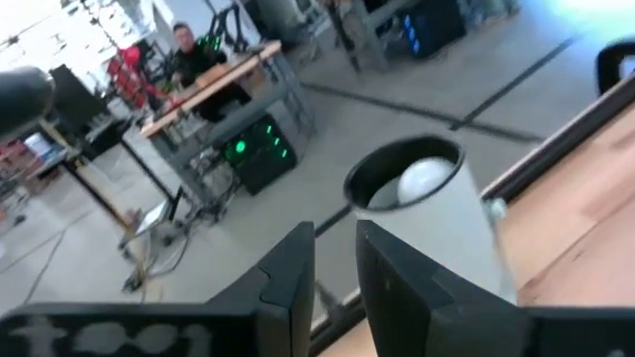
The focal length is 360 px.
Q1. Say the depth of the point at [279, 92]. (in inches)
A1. 117.9 inches from the camera.

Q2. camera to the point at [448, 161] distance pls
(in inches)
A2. It's 12.2 inches away.

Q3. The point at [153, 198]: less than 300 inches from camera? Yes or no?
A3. Yes.

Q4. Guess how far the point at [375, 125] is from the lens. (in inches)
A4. Roughly 110.3 inches.

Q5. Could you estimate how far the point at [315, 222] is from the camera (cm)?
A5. I'd estimate 220.4 centimetres.

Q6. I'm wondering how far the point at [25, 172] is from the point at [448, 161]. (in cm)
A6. Close to 574.3 centimetres.

